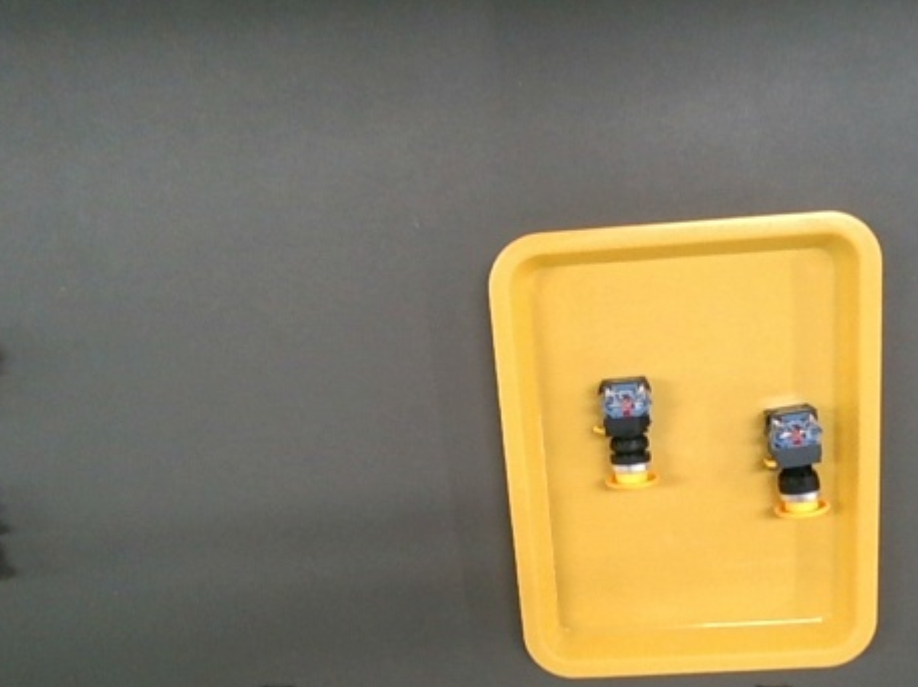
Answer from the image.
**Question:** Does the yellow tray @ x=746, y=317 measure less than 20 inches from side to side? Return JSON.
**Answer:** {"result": true}

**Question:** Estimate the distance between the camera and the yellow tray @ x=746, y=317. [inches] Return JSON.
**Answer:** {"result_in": 22.0}

